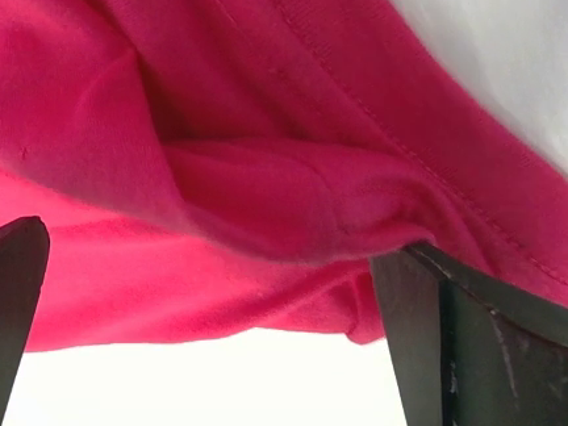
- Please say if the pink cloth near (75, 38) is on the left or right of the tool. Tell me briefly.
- Confirmed: left.
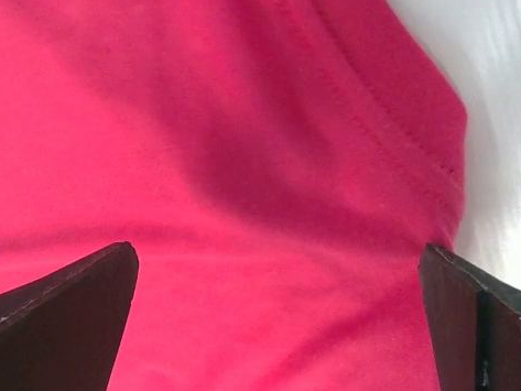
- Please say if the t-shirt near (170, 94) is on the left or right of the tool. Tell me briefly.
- Confirmed: left.
